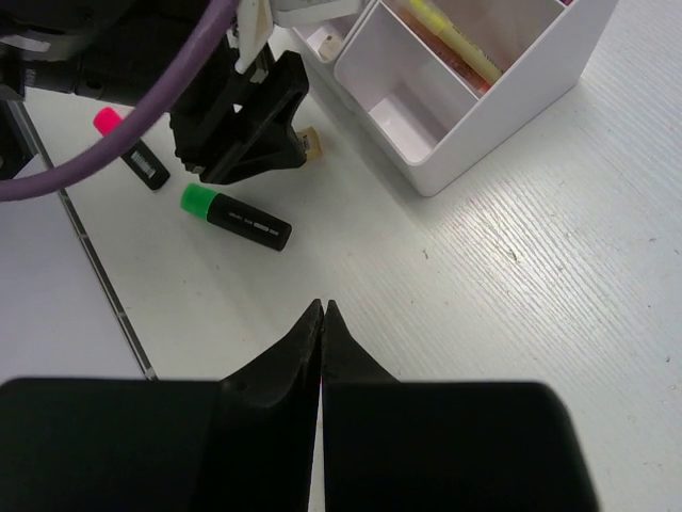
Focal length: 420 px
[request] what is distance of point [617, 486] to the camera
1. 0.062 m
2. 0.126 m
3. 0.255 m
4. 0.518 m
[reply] 3
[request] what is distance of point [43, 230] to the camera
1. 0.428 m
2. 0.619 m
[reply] 1
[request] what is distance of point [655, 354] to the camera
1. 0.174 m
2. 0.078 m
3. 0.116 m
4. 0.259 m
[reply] 4
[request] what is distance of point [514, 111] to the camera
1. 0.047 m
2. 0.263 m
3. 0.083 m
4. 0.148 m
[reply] 2
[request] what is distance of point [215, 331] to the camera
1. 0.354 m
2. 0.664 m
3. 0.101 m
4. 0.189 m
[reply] 1
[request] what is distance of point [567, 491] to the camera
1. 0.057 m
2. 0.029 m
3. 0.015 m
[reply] 2
